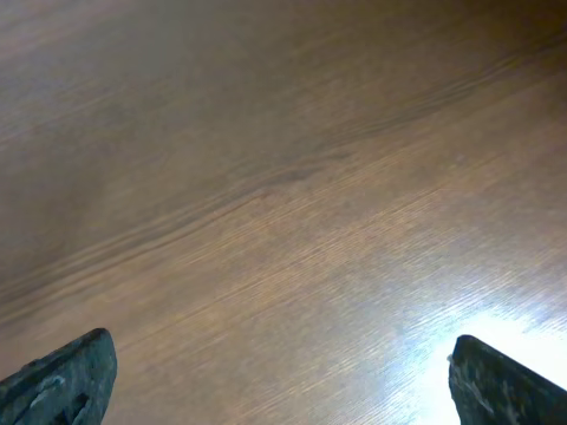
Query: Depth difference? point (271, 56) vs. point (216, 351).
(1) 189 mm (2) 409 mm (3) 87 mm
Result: (3) 87 mm
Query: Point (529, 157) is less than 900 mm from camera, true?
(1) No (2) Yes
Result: (2) Yes
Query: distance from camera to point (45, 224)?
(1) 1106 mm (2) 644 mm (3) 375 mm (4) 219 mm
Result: (3) 375 mm
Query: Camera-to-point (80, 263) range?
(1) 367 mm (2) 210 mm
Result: (1) 367 mm
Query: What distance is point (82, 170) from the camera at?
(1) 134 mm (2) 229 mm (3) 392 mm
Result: (3) 392 mm
